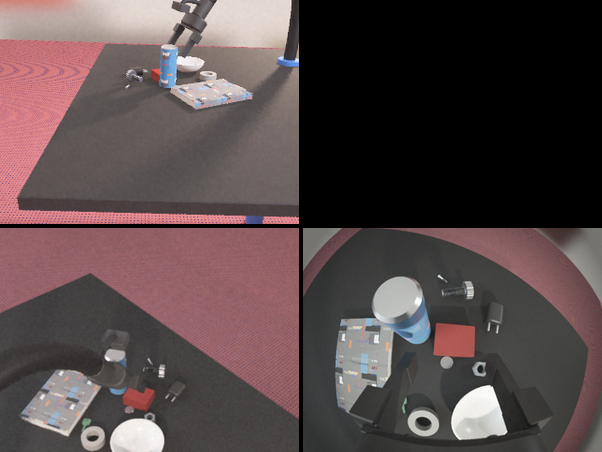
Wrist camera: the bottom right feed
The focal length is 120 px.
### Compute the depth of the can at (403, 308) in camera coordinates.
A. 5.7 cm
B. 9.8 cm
B. 9.8 cm

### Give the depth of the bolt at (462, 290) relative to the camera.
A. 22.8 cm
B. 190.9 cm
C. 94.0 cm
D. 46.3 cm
A. 22.8 cm

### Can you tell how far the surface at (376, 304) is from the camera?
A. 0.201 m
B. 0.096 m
B. 0.096 m

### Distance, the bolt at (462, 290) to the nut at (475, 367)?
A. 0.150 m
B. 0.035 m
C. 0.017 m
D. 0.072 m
A. 0.150 m

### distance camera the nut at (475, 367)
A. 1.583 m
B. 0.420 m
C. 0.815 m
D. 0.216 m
D. 0.216 m

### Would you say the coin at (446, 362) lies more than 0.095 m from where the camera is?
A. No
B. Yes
B. Yes

